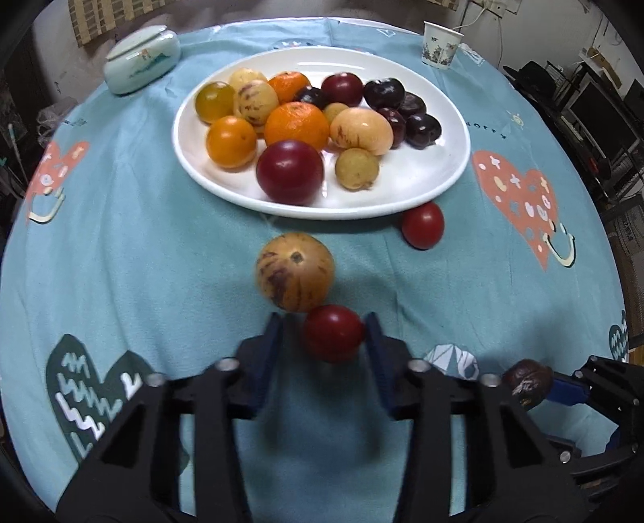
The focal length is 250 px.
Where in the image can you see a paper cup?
(440,44)

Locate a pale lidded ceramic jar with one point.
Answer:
(141, 60)

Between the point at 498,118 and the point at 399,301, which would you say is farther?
the point at 498,118

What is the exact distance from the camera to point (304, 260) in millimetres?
117

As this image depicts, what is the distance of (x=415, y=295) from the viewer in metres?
0.145

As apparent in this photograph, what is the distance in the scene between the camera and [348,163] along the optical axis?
0.146 metres

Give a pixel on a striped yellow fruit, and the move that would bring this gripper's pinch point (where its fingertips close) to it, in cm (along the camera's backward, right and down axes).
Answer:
(295, 272), offset (1.6, -1.2, -2.7)

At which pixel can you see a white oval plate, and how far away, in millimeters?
(455, 161), 157 millimeters

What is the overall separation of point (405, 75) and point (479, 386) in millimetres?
289

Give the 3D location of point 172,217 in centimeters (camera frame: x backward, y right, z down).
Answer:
(-15.4, -10.8, -2.7)

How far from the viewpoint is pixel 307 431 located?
0.110 metres

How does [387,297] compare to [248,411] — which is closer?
[248,411]

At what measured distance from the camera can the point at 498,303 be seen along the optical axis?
149mm

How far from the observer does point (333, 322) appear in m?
0.112

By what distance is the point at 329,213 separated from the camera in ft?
0.405

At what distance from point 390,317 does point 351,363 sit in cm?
3.5

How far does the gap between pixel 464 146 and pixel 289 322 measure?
18.1 centimetres

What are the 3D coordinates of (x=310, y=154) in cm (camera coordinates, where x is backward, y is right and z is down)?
(-12.7, -0.7, -5.5)

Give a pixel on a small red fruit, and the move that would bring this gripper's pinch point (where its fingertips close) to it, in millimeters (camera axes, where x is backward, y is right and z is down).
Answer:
(333, 333), offset (20, 6, 1)

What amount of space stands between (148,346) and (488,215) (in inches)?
10.66

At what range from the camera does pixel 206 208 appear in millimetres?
159

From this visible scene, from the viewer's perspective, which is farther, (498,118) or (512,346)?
(498,118)
